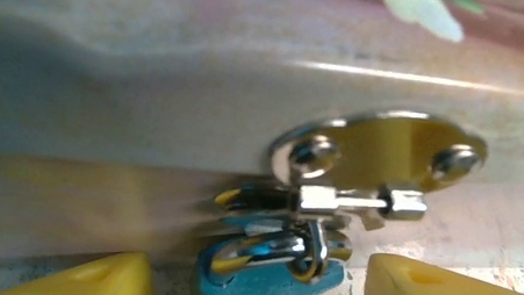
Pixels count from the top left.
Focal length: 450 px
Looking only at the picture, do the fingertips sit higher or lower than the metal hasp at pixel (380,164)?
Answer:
lower
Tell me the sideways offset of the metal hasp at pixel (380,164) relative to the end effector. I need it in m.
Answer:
right 0.017 metres
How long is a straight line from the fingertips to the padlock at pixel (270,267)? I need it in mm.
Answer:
5 millimetres
